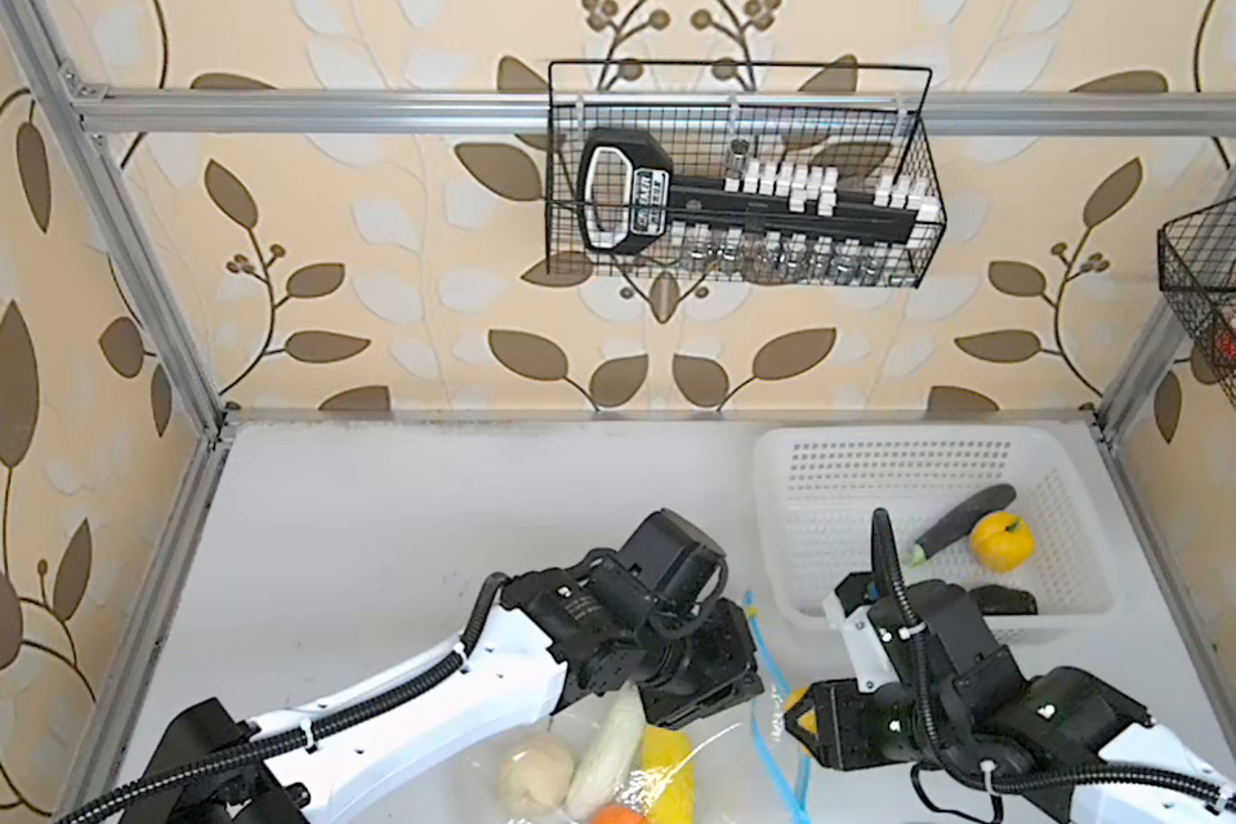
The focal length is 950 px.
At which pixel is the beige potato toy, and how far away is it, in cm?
(539, 778), 87.1 cm
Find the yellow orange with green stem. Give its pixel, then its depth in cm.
(1003, 542), 102.8 cm
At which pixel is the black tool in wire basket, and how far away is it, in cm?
(634, 195), 85.5 cm
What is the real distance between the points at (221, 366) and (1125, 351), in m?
1.14
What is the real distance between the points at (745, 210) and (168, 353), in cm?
73.9
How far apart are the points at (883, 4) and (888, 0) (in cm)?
0.5
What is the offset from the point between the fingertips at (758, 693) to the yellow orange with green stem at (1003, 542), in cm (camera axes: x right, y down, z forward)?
30.3, -12.0, 23.0
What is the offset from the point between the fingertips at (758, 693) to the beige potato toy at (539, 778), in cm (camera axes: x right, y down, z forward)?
-18.9, 9.2, 7.3
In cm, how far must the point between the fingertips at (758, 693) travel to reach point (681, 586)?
20.0
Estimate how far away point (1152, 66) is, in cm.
91.4
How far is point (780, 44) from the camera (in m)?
0.90
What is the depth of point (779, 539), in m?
1.09
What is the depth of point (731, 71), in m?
0.92
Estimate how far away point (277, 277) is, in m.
1.11
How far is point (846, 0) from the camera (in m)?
0.87
